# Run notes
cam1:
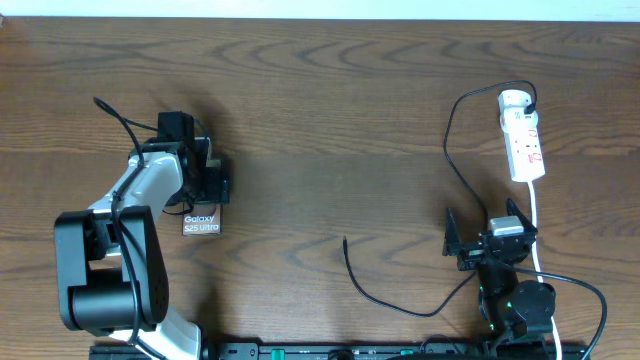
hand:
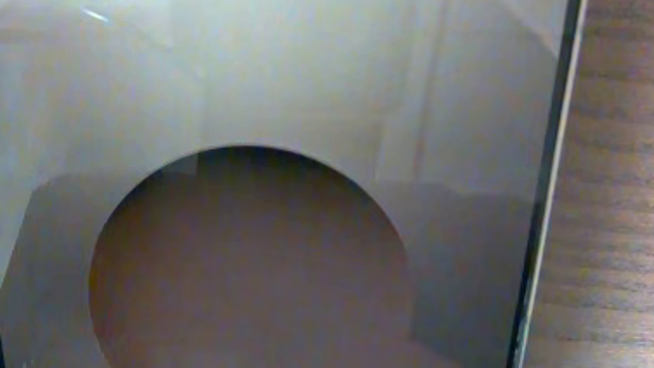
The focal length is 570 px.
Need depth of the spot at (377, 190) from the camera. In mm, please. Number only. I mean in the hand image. 74
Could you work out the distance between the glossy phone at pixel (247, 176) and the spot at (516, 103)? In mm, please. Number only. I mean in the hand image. 34
